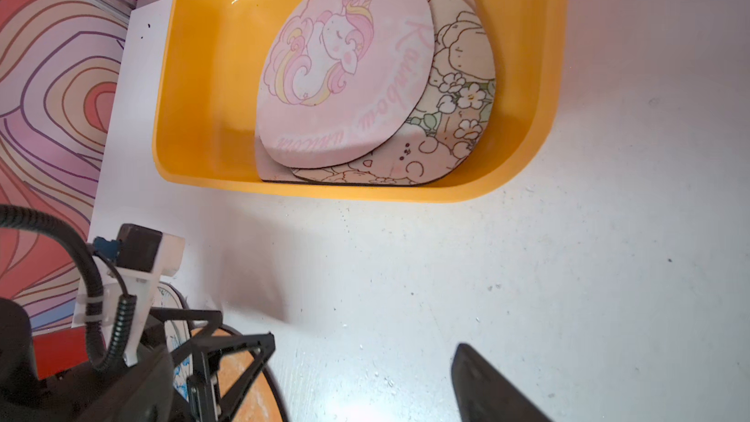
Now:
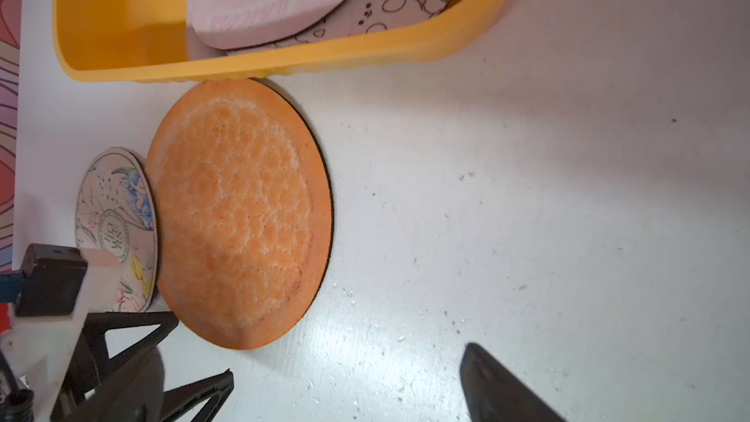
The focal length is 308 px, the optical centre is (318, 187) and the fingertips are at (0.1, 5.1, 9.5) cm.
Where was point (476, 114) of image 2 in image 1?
[500, 234]
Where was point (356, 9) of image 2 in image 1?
[397, 146]
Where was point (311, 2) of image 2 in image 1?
[361, 138]
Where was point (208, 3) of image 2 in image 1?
[277, 128]
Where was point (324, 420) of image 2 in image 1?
out of view
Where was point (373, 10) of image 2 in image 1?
[411, 150]
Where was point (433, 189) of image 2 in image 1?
[465, 295]
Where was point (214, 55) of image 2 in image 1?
[281, 173]
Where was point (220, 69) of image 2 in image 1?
[290, 194]
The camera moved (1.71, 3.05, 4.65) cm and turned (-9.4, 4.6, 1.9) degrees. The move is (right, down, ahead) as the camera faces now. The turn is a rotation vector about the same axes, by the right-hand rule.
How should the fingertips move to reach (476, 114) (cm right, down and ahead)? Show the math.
In image 1: (500, 234)
Lens distortion: small, but non-square pixels can throw off triangulation
Depth by eye ≈ 17.7 cm
Right of the camera ≈ 9.1 cm
Down from the camera ≈ -3.9 cm
From the fingertips = (right, down, depth) - fingertips = (9.1, -3.9, 17.7) - (0.1, 5.1, 9.5) = (9.0, -9.0, 8.2) cm
Would the fingertips close on that exact spot? no
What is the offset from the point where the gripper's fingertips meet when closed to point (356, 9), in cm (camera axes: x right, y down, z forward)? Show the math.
In image 1: (397, 146)
Lens distortion: small, but non-square pixels can throw off triangulation
Depth by eye ≈ 18.2 cm
Right of the camera ≈ 2.2 cm
Down from the camera ≈ -9.8 cm
From the fingertips = (right, down, depth) - fingertips = (2.2, -9.8, 18.2) - (0.1, 5.1, 9.5) = (2.1, -14.9, 8.7) cm
Would the fingertips close on that exact spot? no
